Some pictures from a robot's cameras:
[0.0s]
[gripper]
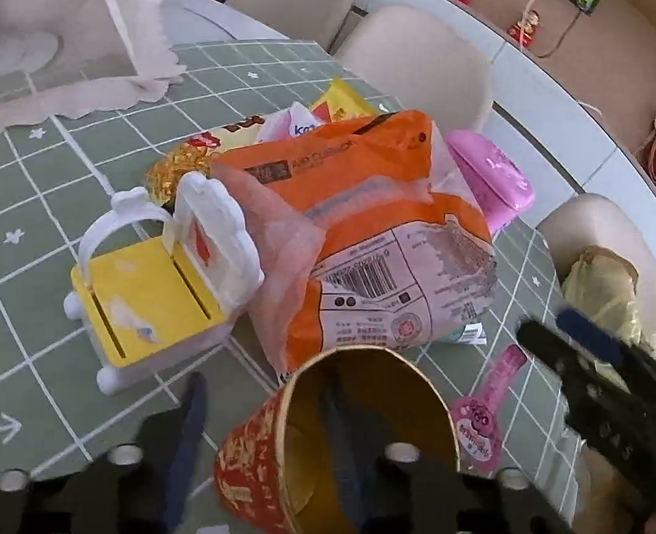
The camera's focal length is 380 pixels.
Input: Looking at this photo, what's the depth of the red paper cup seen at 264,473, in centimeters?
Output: 9.2 cm.
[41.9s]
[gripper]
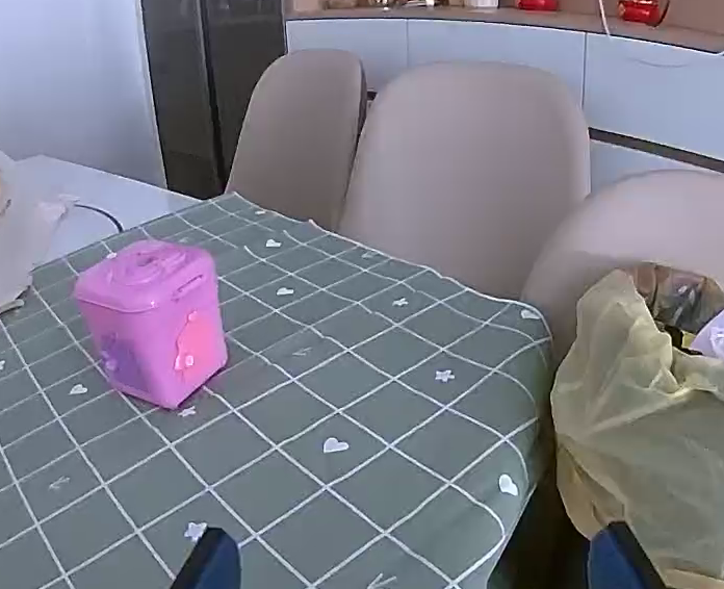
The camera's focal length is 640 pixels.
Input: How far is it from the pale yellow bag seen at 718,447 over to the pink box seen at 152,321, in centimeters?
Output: 33.5 cm.
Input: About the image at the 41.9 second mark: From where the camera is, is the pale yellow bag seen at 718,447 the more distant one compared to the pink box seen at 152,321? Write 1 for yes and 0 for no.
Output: 0
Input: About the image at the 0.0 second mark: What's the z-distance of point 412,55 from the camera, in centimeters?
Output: 83.9 cm.
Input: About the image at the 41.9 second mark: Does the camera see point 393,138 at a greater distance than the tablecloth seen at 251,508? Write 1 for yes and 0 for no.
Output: 1
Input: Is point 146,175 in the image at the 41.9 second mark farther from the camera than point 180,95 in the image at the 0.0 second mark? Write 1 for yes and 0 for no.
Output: 1
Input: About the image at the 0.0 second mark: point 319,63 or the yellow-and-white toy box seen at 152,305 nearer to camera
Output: The yellow-and-white toy box seen at 152,305.
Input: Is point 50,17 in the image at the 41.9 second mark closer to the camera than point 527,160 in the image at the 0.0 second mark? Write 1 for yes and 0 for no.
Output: 0
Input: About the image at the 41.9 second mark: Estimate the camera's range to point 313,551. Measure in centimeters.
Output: 30.6 cm.
